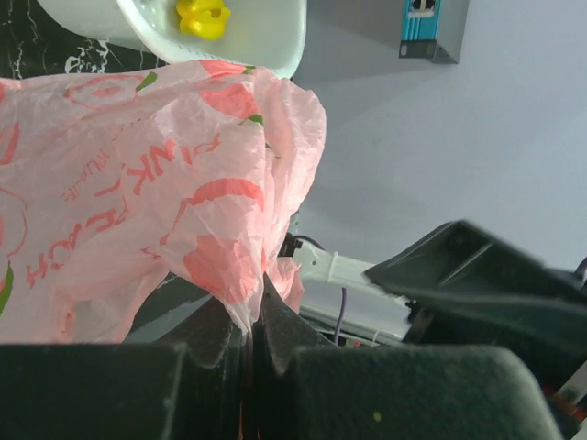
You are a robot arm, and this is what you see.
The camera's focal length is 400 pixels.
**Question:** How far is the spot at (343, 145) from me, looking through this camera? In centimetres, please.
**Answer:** Approx. 90.4 cm

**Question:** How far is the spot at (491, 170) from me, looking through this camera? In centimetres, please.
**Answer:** Approx. 78.9 cm

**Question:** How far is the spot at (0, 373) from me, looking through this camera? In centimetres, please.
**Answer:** Approx. 2.9 cm

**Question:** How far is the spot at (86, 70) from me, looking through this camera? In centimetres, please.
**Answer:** Approx. 41.8 cm

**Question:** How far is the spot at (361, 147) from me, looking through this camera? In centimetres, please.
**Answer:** Approx. 88.7 cm

